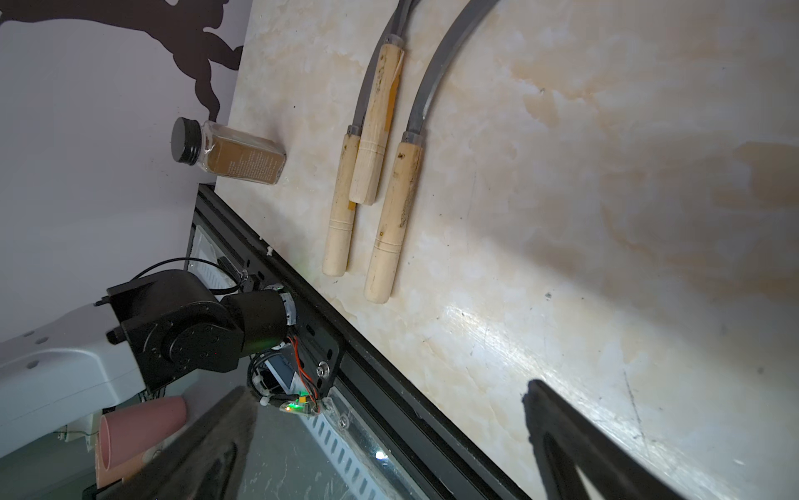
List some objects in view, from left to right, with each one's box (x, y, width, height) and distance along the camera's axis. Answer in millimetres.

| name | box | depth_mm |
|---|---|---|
| spice jar | [171, 117, 115, 68] | 284 |
| sickle with wooden handle | [322, 11, 75, 266] | 271 |
| sickle with wooden handle | [349, 0, 61, 205] | 251 |
| sickle with wooden handle | [365, 0, 133, 303] | 231 |

